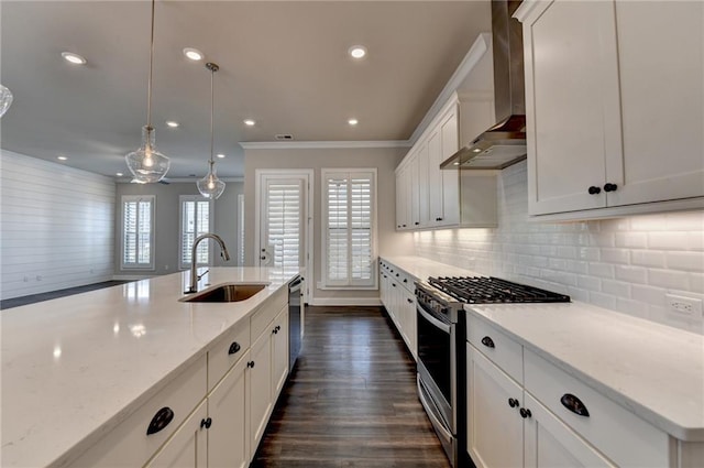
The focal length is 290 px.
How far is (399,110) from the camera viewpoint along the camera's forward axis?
12.9 feet

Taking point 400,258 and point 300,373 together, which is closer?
point 300,373

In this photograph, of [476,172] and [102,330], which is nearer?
[102,330]

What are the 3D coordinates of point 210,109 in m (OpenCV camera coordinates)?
(-1.87, -1.65, 3.90)

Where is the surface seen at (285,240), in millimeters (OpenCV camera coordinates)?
(-1195, 118, 5285)

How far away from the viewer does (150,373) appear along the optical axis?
30.8 inches

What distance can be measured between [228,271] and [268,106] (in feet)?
7.12

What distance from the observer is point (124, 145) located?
555 centimetres

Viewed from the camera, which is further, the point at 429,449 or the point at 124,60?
the point at 124,60

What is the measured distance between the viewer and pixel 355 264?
5266 mm

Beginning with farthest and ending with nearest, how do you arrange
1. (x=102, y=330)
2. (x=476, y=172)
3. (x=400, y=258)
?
(x=400, y=258) → (x=476, y=172) → (x=102, y=330)

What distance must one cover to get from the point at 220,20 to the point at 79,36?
128cm

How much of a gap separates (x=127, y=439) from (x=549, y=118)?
1.89 metres

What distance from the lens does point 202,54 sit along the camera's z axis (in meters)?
2.72

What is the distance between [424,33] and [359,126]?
2.14m

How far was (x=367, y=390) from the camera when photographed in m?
2.45

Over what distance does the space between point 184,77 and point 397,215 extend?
3.46 m

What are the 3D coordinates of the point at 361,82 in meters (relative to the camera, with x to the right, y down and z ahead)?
(0.10, -1.65, 3.20)

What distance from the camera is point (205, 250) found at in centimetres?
822

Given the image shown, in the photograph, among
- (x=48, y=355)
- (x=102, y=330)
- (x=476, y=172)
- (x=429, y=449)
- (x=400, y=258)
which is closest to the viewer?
(x=48, y=355)

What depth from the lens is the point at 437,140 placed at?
282 centimetres

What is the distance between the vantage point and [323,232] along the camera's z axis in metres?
5.30

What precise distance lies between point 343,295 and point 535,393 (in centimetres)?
435
